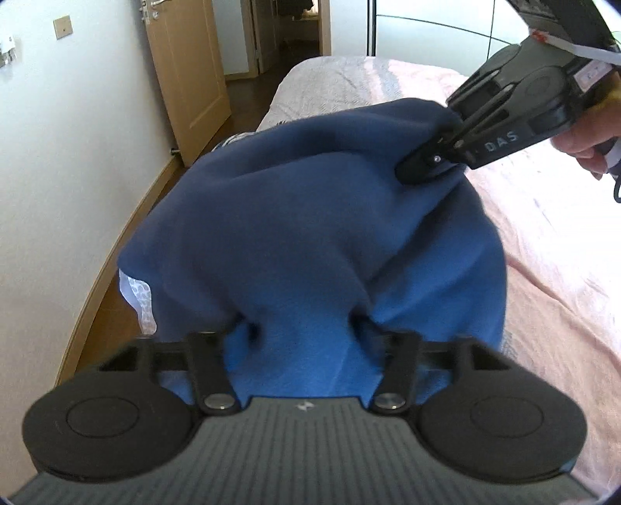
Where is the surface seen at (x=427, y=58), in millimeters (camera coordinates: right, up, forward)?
(793, 1235, 1460)

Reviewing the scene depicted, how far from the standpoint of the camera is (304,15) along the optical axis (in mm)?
2653

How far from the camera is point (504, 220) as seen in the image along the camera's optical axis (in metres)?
0.361

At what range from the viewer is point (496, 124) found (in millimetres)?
110

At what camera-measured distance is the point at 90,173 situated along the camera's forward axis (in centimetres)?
84.9

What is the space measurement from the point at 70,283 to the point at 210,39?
153.4 cm

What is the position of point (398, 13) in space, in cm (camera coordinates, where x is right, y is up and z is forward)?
(57.6, 146.5, 128.1)

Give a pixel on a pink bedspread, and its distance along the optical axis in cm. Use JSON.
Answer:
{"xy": [543, 272], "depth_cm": 31.2}

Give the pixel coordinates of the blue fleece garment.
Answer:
(295, 218)

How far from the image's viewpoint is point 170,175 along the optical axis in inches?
53.93

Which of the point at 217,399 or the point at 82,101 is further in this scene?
the point at 82,101

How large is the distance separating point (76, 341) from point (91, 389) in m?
1.110

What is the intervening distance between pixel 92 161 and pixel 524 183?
1349 millimetres

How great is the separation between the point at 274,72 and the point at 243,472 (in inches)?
119.01

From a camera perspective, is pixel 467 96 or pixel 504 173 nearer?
pixel 467 96

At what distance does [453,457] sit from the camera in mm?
39

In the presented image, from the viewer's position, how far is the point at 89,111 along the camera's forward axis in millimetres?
775

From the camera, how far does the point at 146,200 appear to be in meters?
1.206

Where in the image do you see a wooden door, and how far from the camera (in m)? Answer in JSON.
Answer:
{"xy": [186, 74], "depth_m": 1.228}
